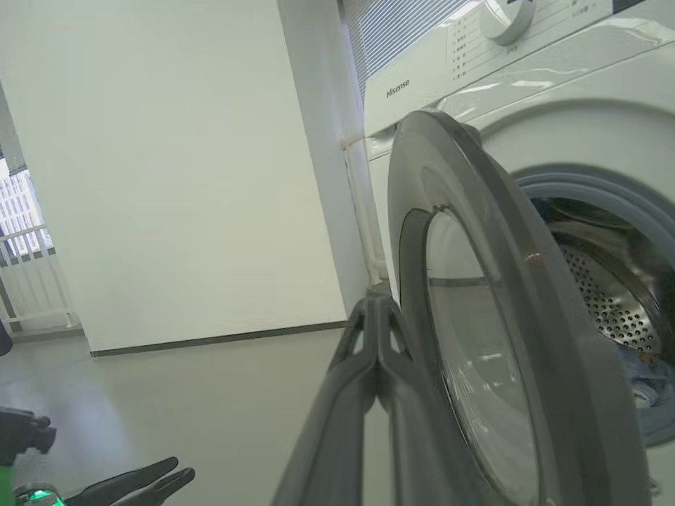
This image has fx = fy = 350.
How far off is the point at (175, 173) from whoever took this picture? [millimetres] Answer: approx. 2059 mm
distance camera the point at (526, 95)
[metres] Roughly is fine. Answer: approx. 0.30 m
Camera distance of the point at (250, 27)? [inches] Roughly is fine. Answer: approx. 67 in
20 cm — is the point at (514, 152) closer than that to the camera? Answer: no
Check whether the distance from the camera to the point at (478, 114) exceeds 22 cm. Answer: yes
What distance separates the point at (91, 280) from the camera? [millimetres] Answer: approx. 2482 mm
